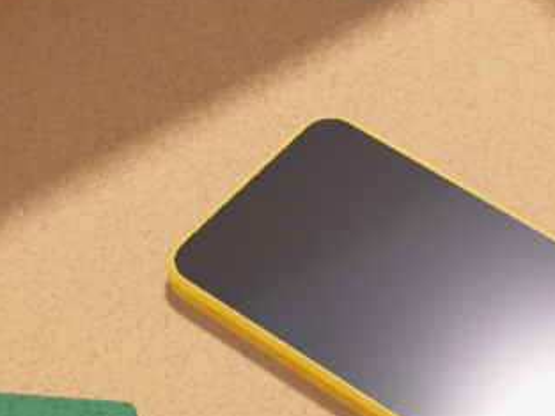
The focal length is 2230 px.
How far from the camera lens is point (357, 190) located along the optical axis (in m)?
0.600

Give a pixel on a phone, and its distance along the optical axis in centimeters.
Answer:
[476,338], 56.6 centimeters

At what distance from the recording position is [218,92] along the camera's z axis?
2.089ft

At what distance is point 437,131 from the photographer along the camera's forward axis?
622 mm

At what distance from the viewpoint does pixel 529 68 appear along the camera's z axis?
0.635 m
